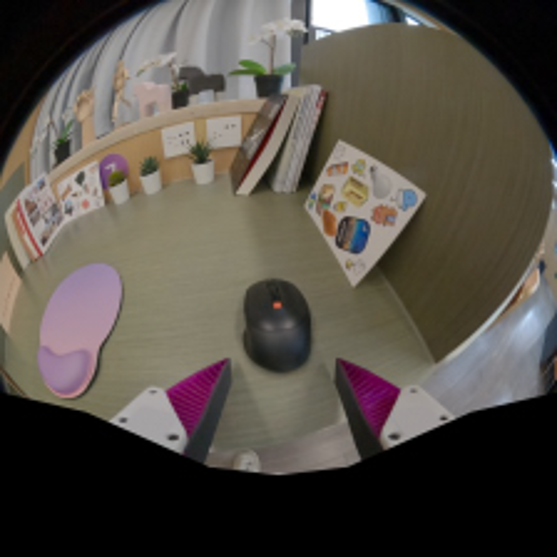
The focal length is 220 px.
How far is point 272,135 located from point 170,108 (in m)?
0.371

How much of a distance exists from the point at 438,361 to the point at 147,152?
2.413ft

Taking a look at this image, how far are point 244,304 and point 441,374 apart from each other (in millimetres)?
1343

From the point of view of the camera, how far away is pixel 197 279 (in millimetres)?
277

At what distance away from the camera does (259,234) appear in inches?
13.59

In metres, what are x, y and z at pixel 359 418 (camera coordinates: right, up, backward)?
(0.040, -0.071, -0.087)

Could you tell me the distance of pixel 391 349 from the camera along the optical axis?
0.214 m

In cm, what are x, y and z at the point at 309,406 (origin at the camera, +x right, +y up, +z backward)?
(2.8, -11.9, -17.5)

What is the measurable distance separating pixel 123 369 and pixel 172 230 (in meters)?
0.259

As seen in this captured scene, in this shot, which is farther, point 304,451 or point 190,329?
point 304,451

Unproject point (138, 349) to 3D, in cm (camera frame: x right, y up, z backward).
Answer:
(-16.2, -8.2, -20.2)

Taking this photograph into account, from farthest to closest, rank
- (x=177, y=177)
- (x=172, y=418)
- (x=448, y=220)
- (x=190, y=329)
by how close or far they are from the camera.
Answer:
(x=177, y=177) > (x=190, y=329) > (x=448, y=220) > (x=172, y=418)

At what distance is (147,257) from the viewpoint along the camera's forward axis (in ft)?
1.004

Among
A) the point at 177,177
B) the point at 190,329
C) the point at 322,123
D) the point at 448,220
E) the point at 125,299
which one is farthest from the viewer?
the point at 177,177

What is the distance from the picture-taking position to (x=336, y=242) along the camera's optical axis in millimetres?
316

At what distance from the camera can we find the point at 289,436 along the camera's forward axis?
155 mm

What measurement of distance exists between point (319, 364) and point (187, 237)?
0.282 m

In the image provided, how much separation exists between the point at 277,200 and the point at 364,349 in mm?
333

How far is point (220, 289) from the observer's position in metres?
0.267

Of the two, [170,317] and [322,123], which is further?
[322,123]

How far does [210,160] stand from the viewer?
46.9 cm

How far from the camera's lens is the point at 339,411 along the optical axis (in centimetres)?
17.0
